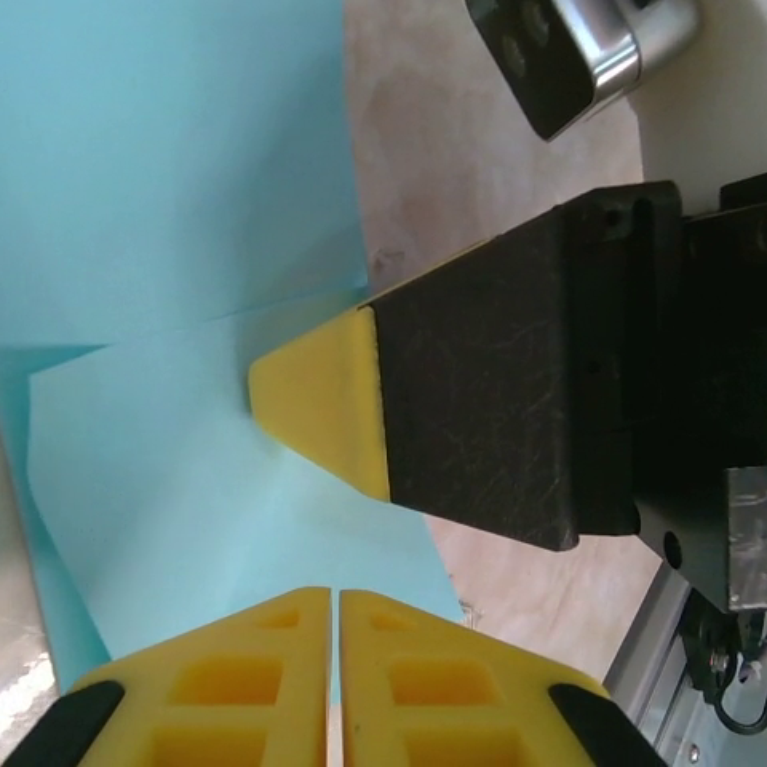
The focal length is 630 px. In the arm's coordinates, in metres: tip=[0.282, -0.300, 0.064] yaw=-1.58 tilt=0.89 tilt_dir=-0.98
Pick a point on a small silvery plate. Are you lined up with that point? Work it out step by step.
Small silvery plate: pixel (766, 536)
Spot straight below the gripper: (164, 554)
Offset right in the picture ≈ 0.034 m
Offset up in the picture ≈ 0.015 m
Picture right, in the arm's axes = (cos(yaw), sin(yaw)) = (cos(-1.58), sin(-1.58)) = (-0.009, -1.000)
Picture up, in the arm's axes = (-sin(yaw), cos(yaw)) = (1.000, -0.009)
Move = offset right · picture right + offset up · picture up = 0.034 · (-0.009, -1.000) + 0.015 · (1.000, -0.009) = (0.015, -0.034) m
New position = tip + move = (0.282, -0.300) + (0.015, -0.034) = (0.297, -0.334) m
Distance to move = √(0.015² + (-0.034)²) = 0.037 m
Lined up (within 0.02 m)? 0.037 ≥ 0.02, so no
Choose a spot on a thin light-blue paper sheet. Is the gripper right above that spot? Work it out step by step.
Thin light-blue paper sheet: pixel (152, 192)
Spot straight below the gripper: (164, 554)
Offset right in the picture ≈ -0.005 m
Offset up in the picture ≈ 0.073 m
Picture right, in the arm's axes = (cos(yaw), sin(yaw)) = (cos(-1.58), sin(-1.58)) = (-0.009, -1.000)
Picture up, in the arm's axes = (-sin(yaw), cos(yaw)) = (1.000, -0.009)
Move = offset right · picture right + offset up · picture up = -0.005 · (-0.009, -1.000) + 0.073 · (1.000, -0.009) = (0.073, 0.004) m
New position = tip + move = (0.282, -0.300) + (0.073, 0.004) = (0.355, -0.296) m
Distance to move = √(0.073² + 0.004²) = 0.073 m
Lined up (within 0.02 m)? 0.073 ≥ 0.02, so no
